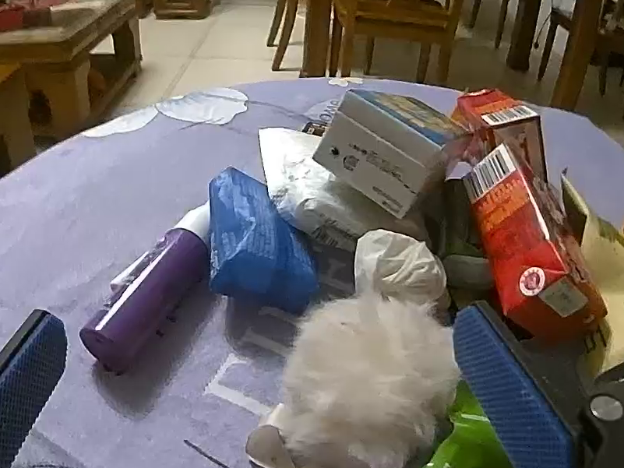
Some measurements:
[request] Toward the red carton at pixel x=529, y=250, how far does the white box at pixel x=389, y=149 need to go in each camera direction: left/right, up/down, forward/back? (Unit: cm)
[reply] 5.4 cm right, 4.3 cm down, 3.3 cm back.
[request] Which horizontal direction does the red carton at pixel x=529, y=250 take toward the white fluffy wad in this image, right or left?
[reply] Left.
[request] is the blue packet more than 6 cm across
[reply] Nope.
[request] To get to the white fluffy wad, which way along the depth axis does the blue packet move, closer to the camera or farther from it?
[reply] Closer.
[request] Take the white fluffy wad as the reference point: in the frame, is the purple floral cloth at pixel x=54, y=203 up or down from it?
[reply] Up.
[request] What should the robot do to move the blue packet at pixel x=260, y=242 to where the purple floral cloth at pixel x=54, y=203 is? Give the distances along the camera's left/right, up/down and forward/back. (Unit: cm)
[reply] 13.2 cm left, 1.2 cm up, 7.7 cm forward.
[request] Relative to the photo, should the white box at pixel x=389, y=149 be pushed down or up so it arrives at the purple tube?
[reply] Down.
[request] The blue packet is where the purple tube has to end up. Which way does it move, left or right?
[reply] Right.
